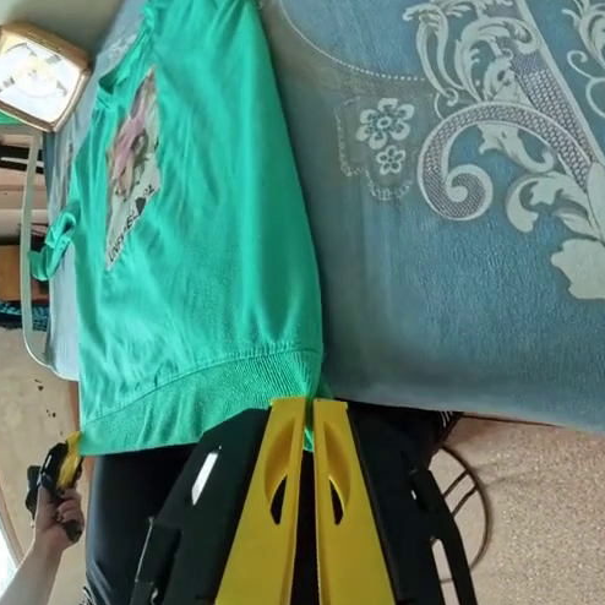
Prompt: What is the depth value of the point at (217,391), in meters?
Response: Approx. 0.295 meters

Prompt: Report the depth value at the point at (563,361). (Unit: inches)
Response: Approx. 5.7 inches

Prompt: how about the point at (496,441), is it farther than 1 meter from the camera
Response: Nope

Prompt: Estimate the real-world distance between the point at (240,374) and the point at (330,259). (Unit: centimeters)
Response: Approx. 11.7 centimeters

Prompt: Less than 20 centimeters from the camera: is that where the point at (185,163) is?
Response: Nope

